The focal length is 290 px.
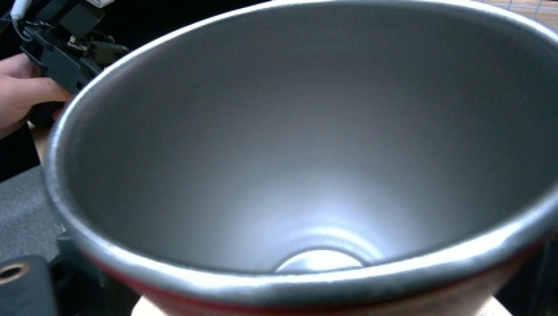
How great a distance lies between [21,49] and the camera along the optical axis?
25.1 centimetres

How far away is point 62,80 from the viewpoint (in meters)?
0.268

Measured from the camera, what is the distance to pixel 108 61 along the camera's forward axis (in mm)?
313

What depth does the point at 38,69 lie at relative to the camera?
0.278 meters

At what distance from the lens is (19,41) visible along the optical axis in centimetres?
25.8

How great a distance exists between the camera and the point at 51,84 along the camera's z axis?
27.5 cm
